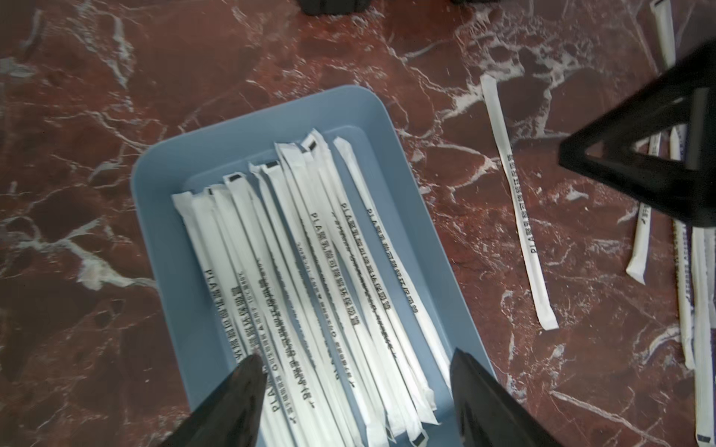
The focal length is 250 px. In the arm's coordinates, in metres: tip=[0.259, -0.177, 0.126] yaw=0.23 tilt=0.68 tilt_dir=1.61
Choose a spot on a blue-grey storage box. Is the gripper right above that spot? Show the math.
Blue-grey storage box: pixel (170, 216)
Where the gripper would land: (337, 319)
Offset right in the image ~ -0.126 m
Offset up in the image ~ 0.073 m
Image right, in the arm's axes = (cos(yaw), sin(yaw)) = (cos(0.23), sin(0.23)) = (0.974, 0.228)
Image up, in the arm's axes = (-sin(yaw), cos(yaw)) = (-0.228, 0.974)
Move = offset right * image right + offset up * image up = -0.126 * (0.974, 0.228) + 0.073 * (-0.228, 0.974) = (-0.139, 0.042) m
New position = tip + move = (0.259, -0.177) + (-0.139, 0.042) = (0.120, -0.135) m
Length of the move = sqrt((-0.139)**2 + 0.042**2) = 0.145 m
Lined up (within 0.02 m)? 0.145 >= 0.02, so no
